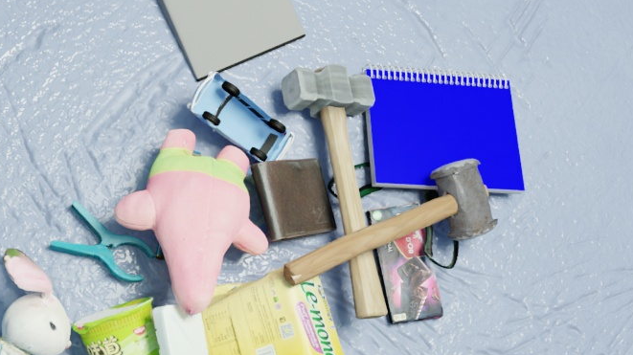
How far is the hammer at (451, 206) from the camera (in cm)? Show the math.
Edge pixels: (284, 265), (489, 203)
Actual size across the line of sight ≈ 25.4 cm
Apparent size = √((489 − 284)² + (265 − 203)²) = 214 px
Focal length ≈ 880 px
Distance = focal length × actual size / apparent size = 880 × 25.4 / 214 = 104.4 cm
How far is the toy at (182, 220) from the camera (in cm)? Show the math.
Edge pixels: (175, 129), (197, 313)
Actual size across the line of sight ≈ 21.5 cm
Apparent size = √((197 − 175)² + (313 − 129)²) = 185 px
Distance = focal length × actual size / apparent size = 880 × 21.5 / 185 = 102.3 cm
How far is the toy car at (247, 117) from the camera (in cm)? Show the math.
Edge pixels: (198, 87), (283, 152)
Actual size across the line of sight ≈ 13.3 cm
Apparent size = √((283 − 198)² + (152 − 87)²) = 107 px
Distance = focal length × actual size / apparent size = 880 × 13.3 / 107 = 109.4 cm
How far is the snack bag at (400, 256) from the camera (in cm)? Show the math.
Edge pixels: (393, 206), (417, 321)
Actual size across the line of sight ≈ 15.1 cm
Apparent size = √((417 − 393)² + (321 − 206)²) = 117 px
Distance = focal length × actual size / apparent size = 880 × 15.1 / 117 = 113.6 cm
